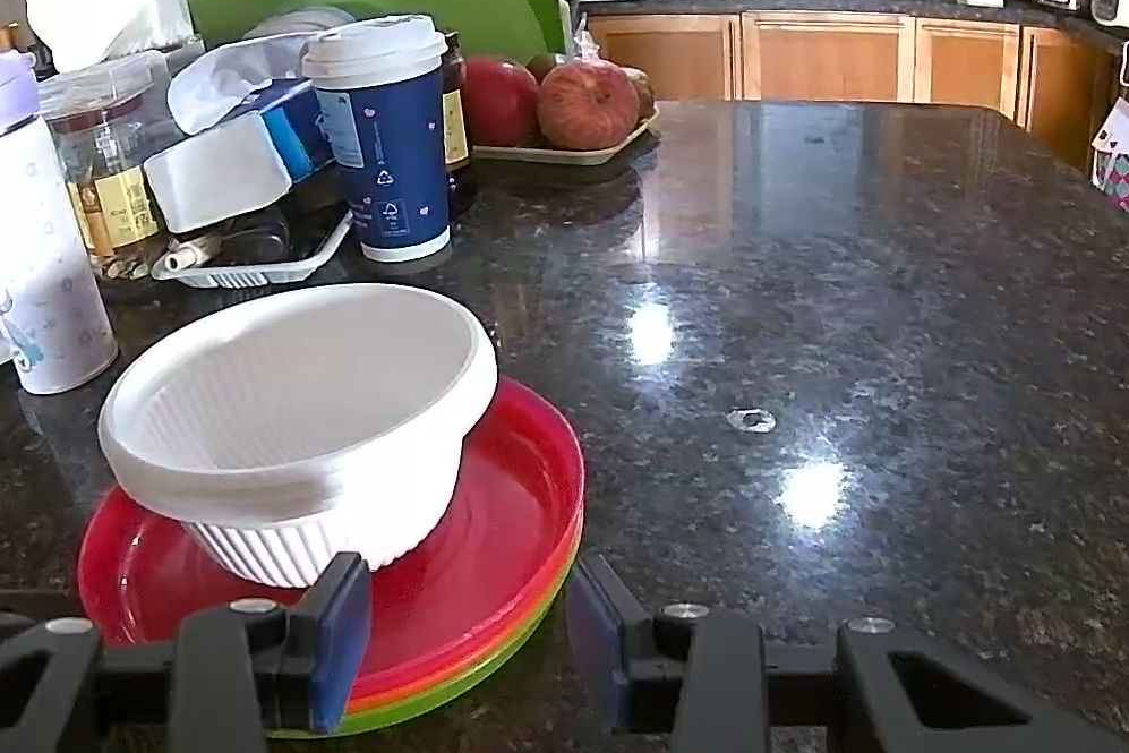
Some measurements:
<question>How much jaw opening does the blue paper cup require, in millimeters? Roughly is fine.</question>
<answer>72</answer>
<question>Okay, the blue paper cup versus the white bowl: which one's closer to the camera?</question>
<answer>white bowl</answer>
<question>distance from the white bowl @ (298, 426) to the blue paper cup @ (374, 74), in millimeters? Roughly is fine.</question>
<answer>252</answer>
